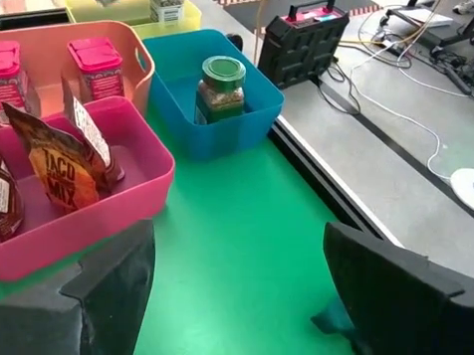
Would you disagree or agree that, from the camera's view, the reddish-brown sachets at 54,176 is not on the gripper's right? Agree.
Moving the orange bin at 40,42 away from the photo's centre by pulling: which side is the puller on, right or left? Left.
